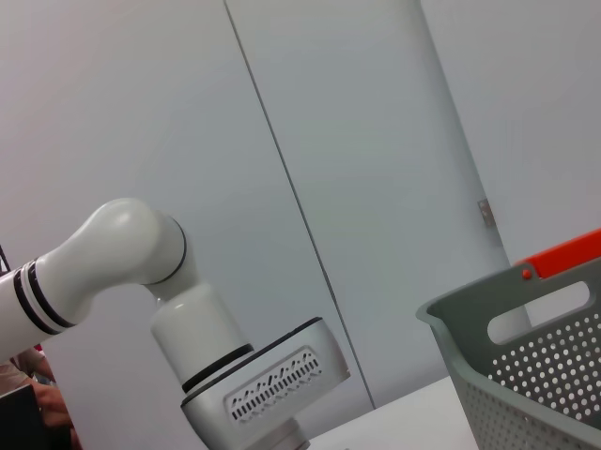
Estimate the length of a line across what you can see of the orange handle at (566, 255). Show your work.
Real size ≈ 2.4 cm
Edge pixels: (562, 244), (571, 268)
Apparent size = √((571 - 562)² + (268 - 244)²) = 26 px
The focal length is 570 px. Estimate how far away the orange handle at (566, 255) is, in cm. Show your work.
Distance = focal length × real size / apparent size = 570 × 2.4 / 26 = 52.6 cm
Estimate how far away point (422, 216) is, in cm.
84.9
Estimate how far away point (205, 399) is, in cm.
40.6
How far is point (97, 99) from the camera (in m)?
0.766
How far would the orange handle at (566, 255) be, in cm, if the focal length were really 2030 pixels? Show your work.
Distance = focal length × real size / apparent size = 2030 × 2.4 / 26 = 187.4 cm
